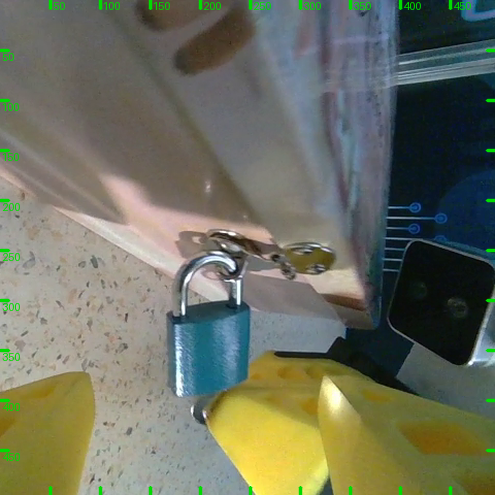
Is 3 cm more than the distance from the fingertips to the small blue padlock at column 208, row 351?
Yep.
